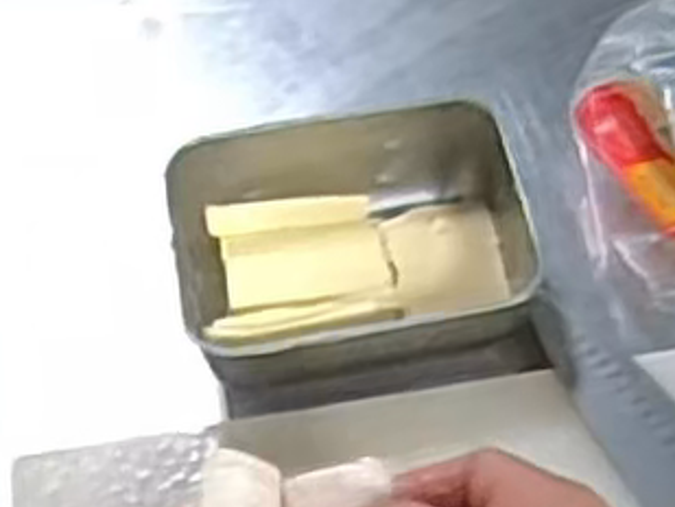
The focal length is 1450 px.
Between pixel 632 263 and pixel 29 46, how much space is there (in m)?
0.295

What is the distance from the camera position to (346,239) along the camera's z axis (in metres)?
0.588

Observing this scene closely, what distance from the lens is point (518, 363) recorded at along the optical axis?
577 mm

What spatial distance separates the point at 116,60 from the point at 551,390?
0.269 meters

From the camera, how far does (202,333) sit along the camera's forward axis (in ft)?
1.769

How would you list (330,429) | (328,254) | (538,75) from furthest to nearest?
1. (538,75)
2. (328,254)
3. (330,429)

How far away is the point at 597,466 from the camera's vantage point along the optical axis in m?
0.510

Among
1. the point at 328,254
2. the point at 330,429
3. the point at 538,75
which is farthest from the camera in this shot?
the point at 538,75

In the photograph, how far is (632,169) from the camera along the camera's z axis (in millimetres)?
597

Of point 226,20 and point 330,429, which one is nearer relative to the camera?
point 330,429

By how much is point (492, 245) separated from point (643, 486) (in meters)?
0.128

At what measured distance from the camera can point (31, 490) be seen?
0.529 metres

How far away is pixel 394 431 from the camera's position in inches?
19.81

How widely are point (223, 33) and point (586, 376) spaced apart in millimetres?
259

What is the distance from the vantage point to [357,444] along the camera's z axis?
0.493 meters

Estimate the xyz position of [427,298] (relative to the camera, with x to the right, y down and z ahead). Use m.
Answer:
(0.035, 0.018, 0.576)

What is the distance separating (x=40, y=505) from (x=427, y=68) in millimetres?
271

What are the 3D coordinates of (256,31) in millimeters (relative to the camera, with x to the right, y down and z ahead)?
(-37, -103, 694)

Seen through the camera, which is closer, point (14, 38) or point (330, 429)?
point (330, 429)

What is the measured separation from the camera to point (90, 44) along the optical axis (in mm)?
688

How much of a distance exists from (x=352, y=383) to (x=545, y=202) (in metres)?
0.116

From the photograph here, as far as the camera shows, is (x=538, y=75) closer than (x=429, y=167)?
No

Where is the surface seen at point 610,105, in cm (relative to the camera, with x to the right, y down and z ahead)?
(11.4, -6.2, 60.5)
